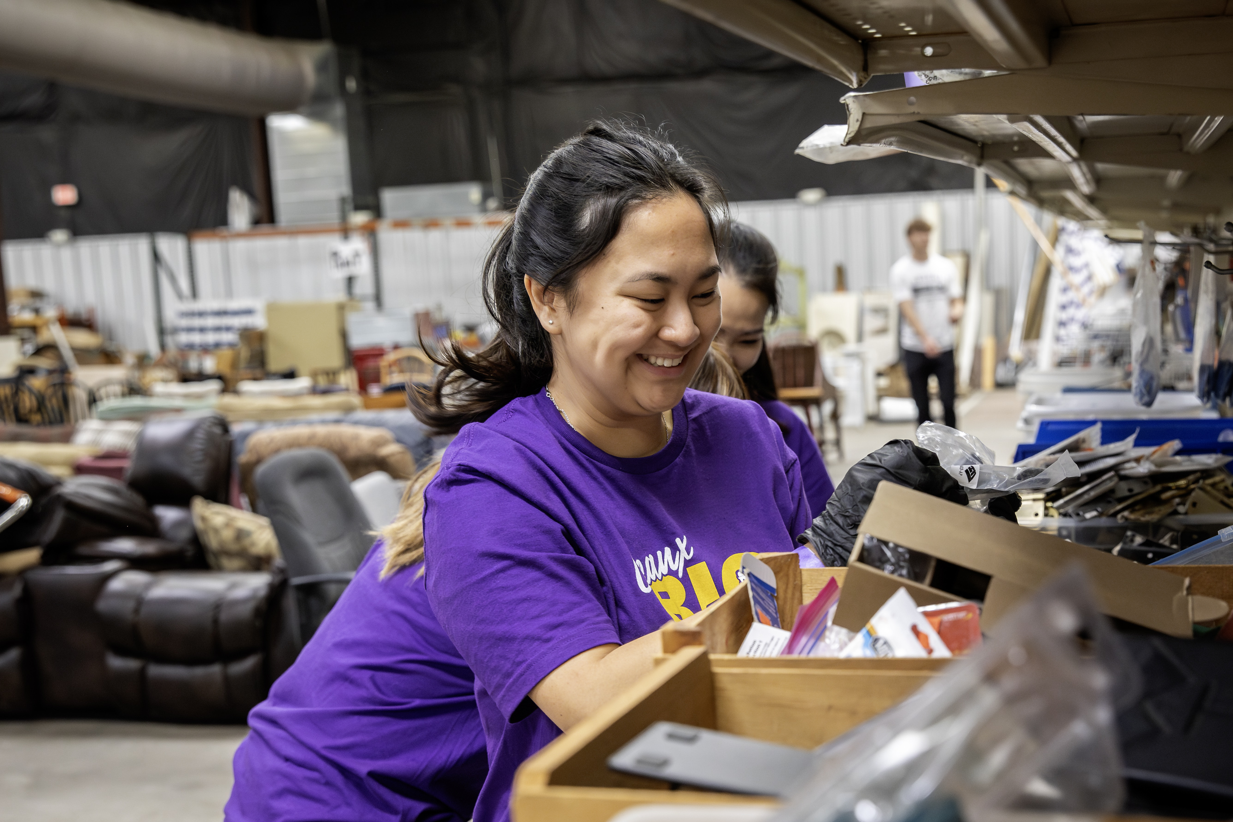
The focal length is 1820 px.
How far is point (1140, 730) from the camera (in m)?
1.098
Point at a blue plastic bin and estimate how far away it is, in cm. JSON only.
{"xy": [1167, 431], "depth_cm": 296.8}
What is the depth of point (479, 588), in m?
1.489
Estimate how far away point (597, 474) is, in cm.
167.4
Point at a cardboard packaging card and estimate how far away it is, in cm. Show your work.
Location: (1002, 564)
Endpoints: (856, 540), (1184, 593)
Size in the image = √((1184 − 856)² + (593 − 540)²) = 332 px
Real size ≈ 25.7 cm
Distance = focal length × real size / size in the image = 1820 × 25.7 / 332 = 140.9 cm
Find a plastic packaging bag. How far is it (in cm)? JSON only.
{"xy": [909, 812], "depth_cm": 93.7}
